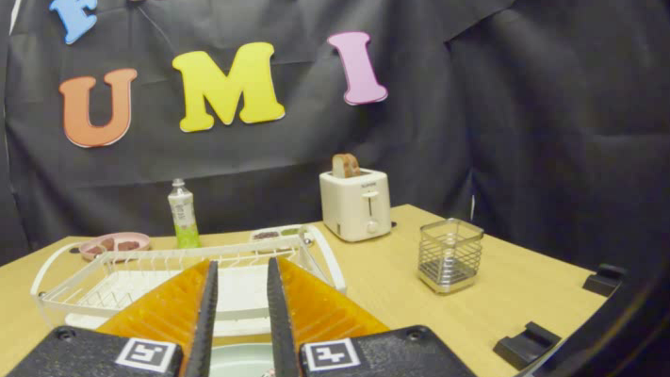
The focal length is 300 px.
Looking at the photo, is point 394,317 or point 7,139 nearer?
point 394,317

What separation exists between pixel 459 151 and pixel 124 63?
1.297 metres

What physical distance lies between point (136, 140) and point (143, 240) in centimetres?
39.4

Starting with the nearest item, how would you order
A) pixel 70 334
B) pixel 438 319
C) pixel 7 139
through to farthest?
pixel 70 334 < pixel 438 319 < pixel 7 139

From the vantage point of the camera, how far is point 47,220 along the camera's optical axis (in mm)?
747

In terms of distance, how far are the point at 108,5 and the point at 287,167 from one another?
101.9 centimetres

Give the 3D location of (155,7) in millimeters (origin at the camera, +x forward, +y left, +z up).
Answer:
(772, 617, 760)

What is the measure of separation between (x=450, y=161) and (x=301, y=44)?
2.446 ft

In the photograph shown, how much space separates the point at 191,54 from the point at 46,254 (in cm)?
90.2

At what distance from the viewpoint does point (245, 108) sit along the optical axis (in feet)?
3.056

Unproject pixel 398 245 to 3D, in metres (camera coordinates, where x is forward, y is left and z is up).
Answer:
(0.689, -0.152, -0.153)

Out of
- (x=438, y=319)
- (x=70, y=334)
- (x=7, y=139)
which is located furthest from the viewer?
(x=7, y=139)

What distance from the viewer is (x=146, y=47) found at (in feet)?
2.603

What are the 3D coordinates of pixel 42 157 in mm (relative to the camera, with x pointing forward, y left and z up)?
(710, 1030, 78)

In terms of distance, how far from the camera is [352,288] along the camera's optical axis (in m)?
0.495

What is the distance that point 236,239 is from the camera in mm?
838

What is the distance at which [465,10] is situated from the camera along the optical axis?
833 millimetres

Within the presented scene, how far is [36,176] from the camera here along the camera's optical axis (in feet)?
2.315

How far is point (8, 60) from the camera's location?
0.541 m

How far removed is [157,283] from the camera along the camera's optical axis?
481 mm

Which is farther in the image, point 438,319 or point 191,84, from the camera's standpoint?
point 191,84

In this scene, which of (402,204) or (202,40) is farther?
(402,204)

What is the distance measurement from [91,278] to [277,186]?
65.5 cm
